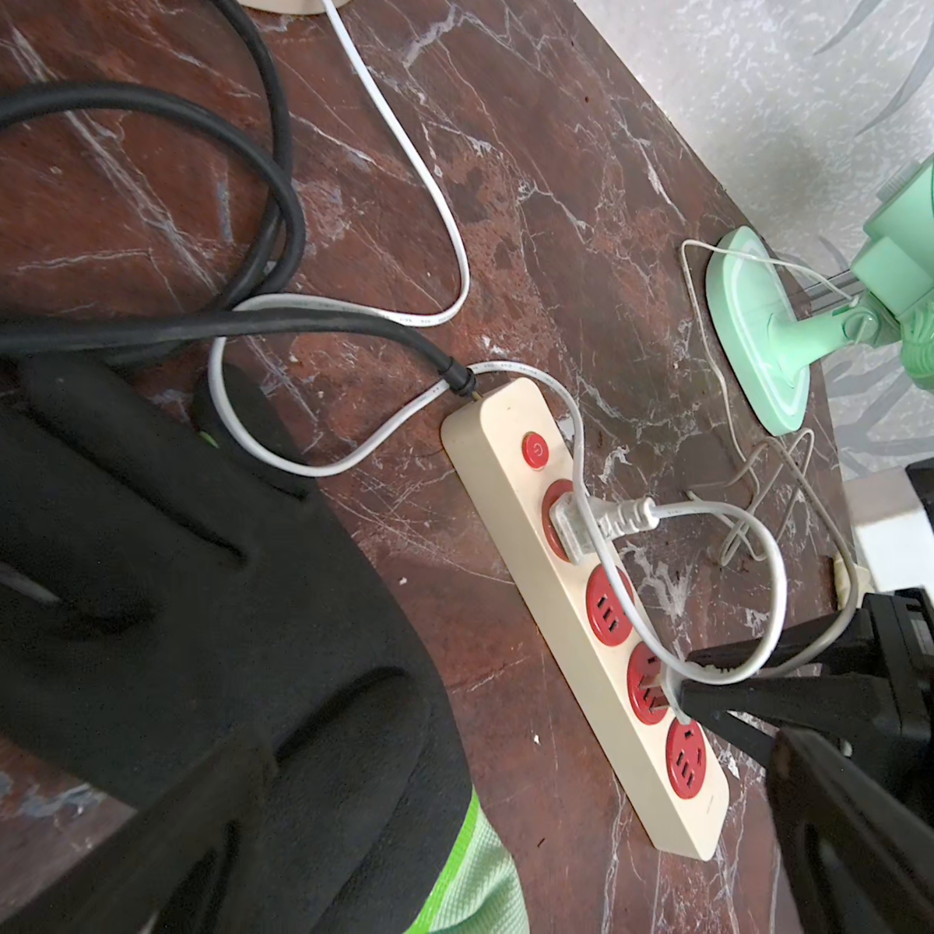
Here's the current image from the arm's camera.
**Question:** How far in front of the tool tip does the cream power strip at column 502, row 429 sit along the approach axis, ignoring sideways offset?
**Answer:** 0.149 metres.

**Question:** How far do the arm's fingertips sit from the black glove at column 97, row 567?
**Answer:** 0.118 metres.

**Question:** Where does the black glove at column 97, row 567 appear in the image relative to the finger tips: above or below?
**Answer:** Above.

